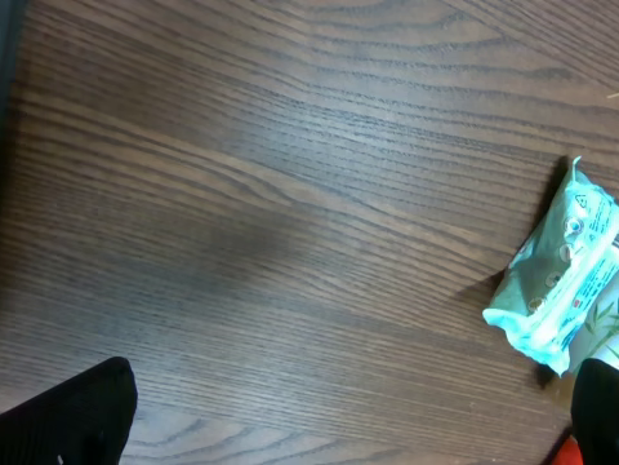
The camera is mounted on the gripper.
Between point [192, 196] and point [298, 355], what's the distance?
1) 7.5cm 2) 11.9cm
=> 2
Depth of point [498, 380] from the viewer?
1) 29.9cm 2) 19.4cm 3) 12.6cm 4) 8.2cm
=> 1
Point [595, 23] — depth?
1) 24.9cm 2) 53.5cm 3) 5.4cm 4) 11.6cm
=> 1
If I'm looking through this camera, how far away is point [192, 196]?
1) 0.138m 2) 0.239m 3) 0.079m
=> 2
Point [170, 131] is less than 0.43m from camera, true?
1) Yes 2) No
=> 1
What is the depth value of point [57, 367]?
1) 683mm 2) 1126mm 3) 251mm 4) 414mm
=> 3
